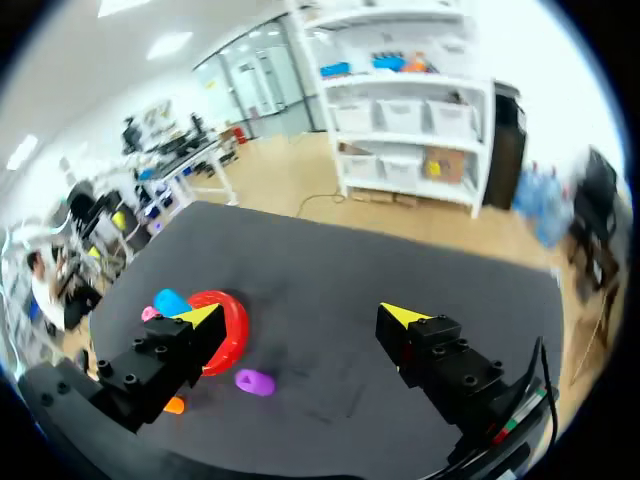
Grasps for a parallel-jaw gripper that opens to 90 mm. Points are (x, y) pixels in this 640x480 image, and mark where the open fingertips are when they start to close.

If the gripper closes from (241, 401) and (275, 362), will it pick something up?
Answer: Yes

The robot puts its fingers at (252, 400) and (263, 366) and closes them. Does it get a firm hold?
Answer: Yes

